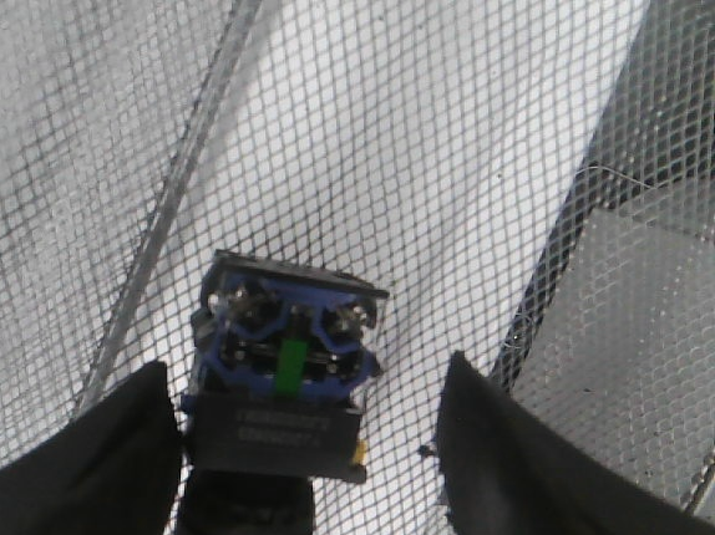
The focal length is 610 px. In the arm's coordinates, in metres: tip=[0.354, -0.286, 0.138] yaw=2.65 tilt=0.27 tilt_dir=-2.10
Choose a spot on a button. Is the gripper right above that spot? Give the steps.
Button: pixel (288, 361)
Spot straight below the gripper: (314, 443)
Offset right in the picture ≈ -0.005 m
Offset up in the picture ≈ 0.016 m
Picture right, in the arm's axes = (cos(yaw), sin(yaw)) = (cos(2.65), sin(2.65)) = (-0.882, 0.472)
Picture up, in the arm's axes = (-sin(yaw), cos(yaw)) = (-0.472, -0.882)
Move = offset right * picture right + offset up * picture up = -0.005 * (-0.882, 0.472) + 0.016 * (-0.472, -0.882) = (-0.003, -0.016) m
New position = tip + move = (0.354, -0.286) + (-0.003, -0.016) = (0.351, -0.302) m
Length of the move = sqrt((-0.003)^2 + (-0.016)^2) = 0.016 m
Lined up (within 0.02 m)? 0.016 < 0.02, so yes
